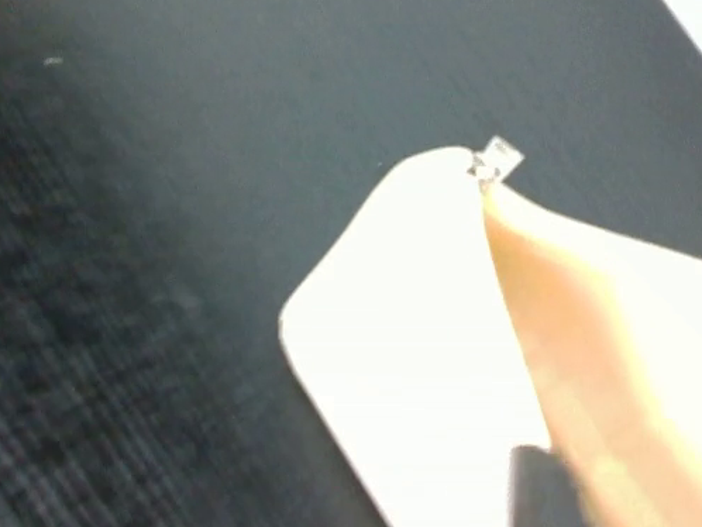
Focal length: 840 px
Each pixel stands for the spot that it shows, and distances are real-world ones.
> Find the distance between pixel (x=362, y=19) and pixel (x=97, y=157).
approximately 9.1 centimetres
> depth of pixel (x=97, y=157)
approximately 22.8 centimetres
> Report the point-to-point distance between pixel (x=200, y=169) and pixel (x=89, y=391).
approximately 6.5 centimetres
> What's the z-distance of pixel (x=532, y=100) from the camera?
approximately 26.8 centimetres
